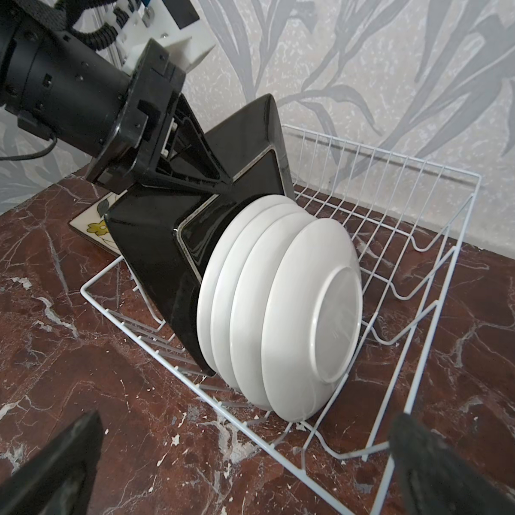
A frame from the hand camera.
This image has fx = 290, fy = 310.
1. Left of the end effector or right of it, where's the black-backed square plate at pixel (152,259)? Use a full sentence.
In the photo, the black-backed square plate at pixel (152,259) is found to the left of the gripper.
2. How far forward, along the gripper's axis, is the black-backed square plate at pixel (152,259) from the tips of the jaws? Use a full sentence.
To be level with the black-backed square plate at pixel (152,259), the gripper must still advance 0.146m.
